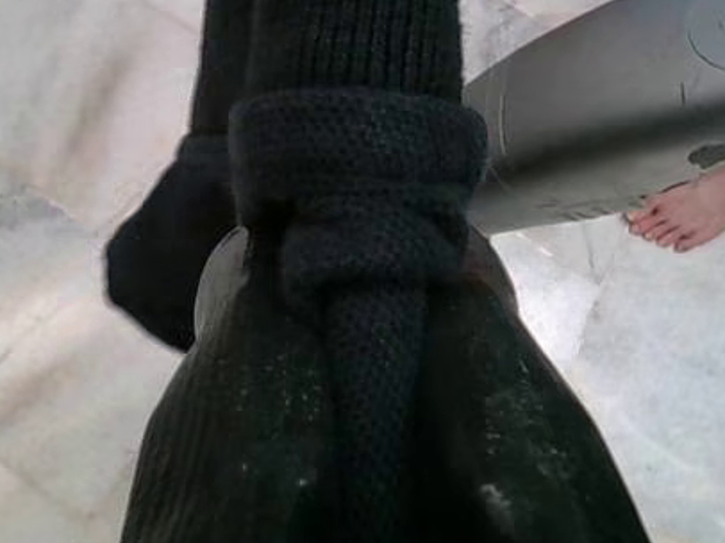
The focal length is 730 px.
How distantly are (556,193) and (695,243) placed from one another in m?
0.71

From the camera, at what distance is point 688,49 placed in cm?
28.9

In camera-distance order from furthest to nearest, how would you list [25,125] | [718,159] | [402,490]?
1. [25,125]
2. [718,159]
3. [402,490]

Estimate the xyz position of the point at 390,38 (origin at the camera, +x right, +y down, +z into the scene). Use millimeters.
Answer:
(3, -22, 67)

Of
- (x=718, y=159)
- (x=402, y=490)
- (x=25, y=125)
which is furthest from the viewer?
(x=25, y=125)

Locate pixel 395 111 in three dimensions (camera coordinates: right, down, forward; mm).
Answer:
(3, -15, 66)

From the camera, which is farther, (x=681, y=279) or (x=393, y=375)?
(x=681, y=279)

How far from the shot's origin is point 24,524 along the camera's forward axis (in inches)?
31.19

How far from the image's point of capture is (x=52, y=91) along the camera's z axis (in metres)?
0.94

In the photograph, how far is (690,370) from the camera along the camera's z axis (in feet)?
3.02

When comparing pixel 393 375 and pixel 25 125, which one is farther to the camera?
pixel 25 125

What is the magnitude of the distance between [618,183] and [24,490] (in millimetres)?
738

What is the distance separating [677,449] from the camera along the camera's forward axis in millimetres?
890

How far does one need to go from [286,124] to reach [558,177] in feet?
0.98

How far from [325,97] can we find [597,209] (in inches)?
12.50

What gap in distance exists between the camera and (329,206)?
66mm

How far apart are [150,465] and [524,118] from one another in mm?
313

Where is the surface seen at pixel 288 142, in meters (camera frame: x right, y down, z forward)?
(-0.007, -0.012, 0.067)

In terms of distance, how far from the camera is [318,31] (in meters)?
0.07

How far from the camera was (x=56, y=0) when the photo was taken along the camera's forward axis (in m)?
0.99

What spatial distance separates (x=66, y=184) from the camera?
907mm

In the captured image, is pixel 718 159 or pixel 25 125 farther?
pixel 25 125

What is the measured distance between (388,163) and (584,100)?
27.9cm
